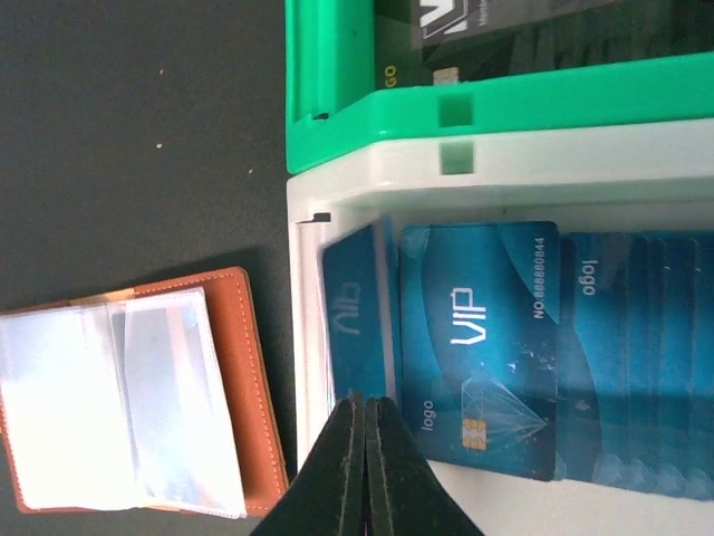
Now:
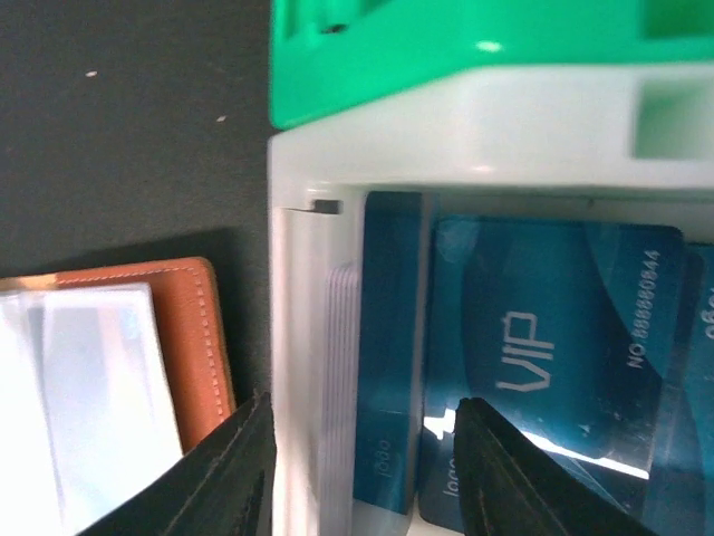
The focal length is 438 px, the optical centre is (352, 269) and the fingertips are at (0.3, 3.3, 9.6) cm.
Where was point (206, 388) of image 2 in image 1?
[245, 361]
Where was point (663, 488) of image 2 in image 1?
[568, 404]
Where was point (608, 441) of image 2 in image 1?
[528, 373]
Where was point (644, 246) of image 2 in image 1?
[534, 235]
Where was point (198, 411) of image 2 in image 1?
[239, 379]
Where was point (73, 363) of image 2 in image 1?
[146, 351]
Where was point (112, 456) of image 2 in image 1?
[176, 419]
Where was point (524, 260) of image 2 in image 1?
[460, 251]
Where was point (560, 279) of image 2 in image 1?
[484, 262]
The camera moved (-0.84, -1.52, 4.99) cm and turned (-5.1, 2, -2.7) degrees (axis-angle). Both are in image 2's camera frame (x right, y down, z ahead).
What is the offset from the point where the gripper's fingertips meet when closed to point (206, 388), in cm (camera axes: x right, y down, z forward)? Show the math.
Same point in image 1: (245, 361)
Lens distortion: small
Corrected for the turn = (245, 361) rotated by (5.1, -2, 2.7) degrees = (227, 316)
Parallax in y = 316 − 388 = -72 px
Pixels from centre = 316 − 269 = 47 px
Depth = (focal length × move down − pixels from centre × move ahead) / parallax = (438 × (-1.52) − 47 × 4.99) / (-72) = (-665.76 − 234.53) / (-72) = -900.29 / (-72) = 12.5 cm
Right of the camera = (x − centre x) × depth / focal length = (206 − 352) × 12.5 / 438 = -4.2 cm
Down from the camera = (y − centre y) × depth / focal length = (388 − 269) × 12.5 / 438 = 3.4 cm
From the fingertips = (right, down, depth) − fingertips = (-4.2, 3.4, 12.5) − (0.3, 3.3, 9.6) = (-4.5, 0.1, 2.9) cm
Between the fingers? no
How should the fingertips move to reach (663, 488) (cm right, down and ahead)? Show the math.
Same point in image 1: (568, 404)
Lens distortion: small
Corrected for the turn = (568, 404) rotated by (5.1, -2, 2.7) degrees = (539, 370)
Parallax in x = 539 − 663 = -124 px
Pixels from centre = 539 − 352 = 187 px
Depth = (focal length × move right − pixels from centre × move ahead) / parallax = (438 × (-0.84) − 187 × 4.99) / (-124) = (-367.92 − 933.13) / (-124) = -1301.05 / (-124) = 10.5 cm
Right of the camera ≈ 7.6 cm
Down from the camera ≈ 5.3 cm
From the fingertips = (right, down, depth) − fingertips = (7.6, 5.3, 10.5) − (0.3, 3.3, 9.6) = (7.3, 2.0, 0.9) cm
Between the fingers? no
